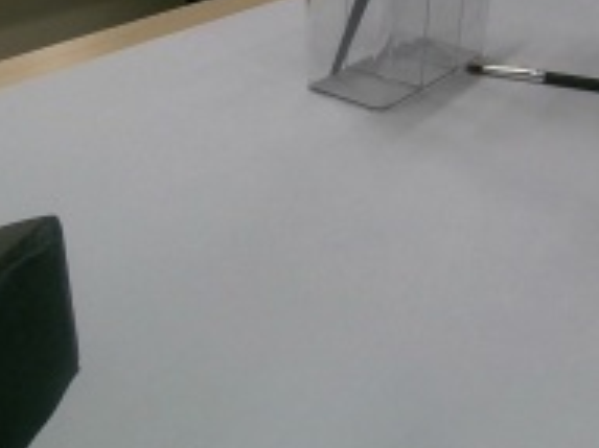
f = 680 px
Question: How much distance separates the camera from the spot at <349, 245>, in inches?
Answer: 11.1 inches

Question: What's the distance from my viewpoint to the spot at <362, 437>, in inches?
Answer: 8.0 inches

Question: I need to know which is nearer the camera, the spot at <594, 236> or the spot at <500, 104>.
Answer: the spot at <594, 236>

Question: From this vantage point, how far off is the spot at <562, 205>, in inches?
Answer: 12.0 inches

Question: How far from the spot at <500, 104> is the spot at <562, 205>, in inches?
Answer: 4.4 inches

